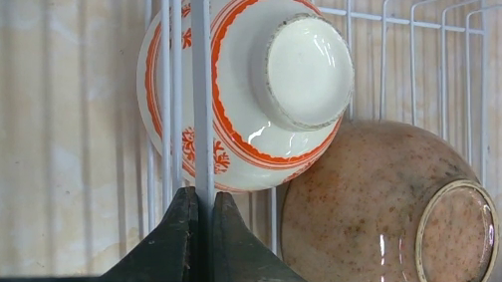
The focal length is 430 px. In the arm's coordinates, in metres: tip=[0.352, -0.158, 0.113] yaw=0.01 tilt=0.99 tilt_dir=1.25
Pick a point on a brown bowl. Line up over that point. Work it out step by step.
Brown bowl: pixel (390, 219)
Going straight down, the gripper lands at: (127, 190)
Offset right in the picture: about 0.108 m
Offset up in the picture: about -0.013 m
Picture right, in the arm's axes = (cos(yaw), sin(yaw)) = (cos(0.01), sin(0.01)) = (1.000, 0.010)
Picture up, in the arm's axes = (-sin(yaw), cos(yaw)) = (-0.010, 1.000)
Move = offset right * picture right + offset up * picture up = 0.108 * (1.000, 0.010) + (-0.013) * (-0.010, 1.000) = (0.108, -0.012) m
Goal = tip + move = (0.352, -0.158) + (0.108, -0.012) = (0.460, -0.170) m
Length of the move = sqrt(0.108^2 + (-0.012)^2) = 0.109 m
Already lined up (within 0.02 m)? 0.109 >= 0.02, so no
